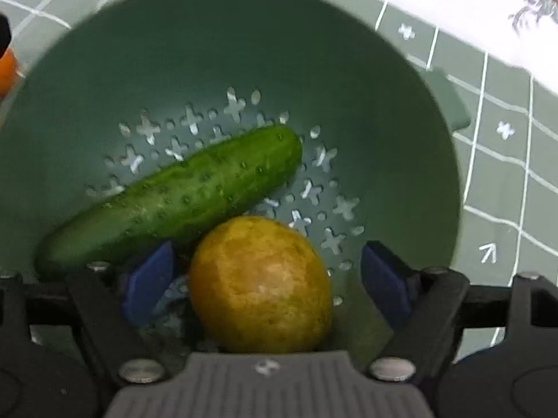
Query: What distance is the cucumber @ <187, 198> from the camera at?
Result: ~178 mm
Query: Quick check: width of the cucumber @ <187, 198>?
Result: ~35 mm
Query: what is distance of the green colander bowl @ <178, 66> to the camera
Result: ~232 mm
